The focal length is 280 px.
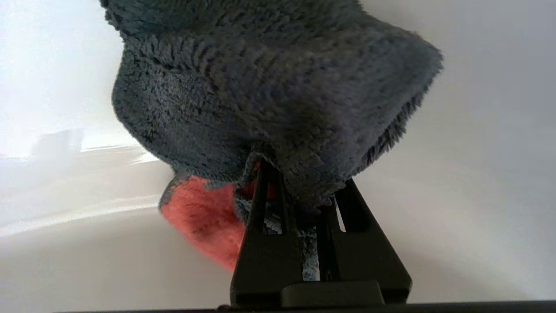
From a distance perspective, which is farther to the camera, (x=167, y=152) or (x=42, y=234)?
(x=42, y=234)

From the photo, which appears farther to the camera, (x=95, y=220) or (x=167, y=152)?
(x=95, y=220)

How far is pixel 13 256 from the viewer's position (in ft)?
0.542

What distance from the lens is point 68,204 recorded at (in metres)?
0.162

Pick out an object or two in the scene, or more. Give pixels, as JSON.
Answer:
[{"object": "basin", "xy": [478, 174]}, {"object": "towel", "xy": [269, 96]}]

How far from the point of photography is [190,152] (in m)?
0.114

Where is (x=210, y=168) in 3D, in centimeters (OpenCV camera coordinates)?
(-2.9, 0.4, 11.7)

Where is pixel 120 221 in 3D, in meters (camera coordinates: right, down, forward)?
(-0.101, 0.041, 0.176)

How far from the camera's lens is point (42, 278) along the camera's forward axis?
0.539 ft

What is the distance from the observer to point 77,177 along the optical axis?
152mm

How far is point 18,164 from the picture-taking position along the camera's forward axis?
0.452 ft

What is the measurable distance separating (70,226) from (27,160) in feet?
0.171

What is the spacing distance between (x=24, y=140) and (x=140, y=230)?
80 millimetres

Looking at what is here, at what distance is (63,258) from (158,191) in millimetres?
71

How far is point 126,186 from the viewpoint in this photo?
0.163m

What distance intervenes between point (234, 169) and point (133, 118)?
4.5cm

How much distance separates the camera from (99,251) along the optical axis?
0.173 meters
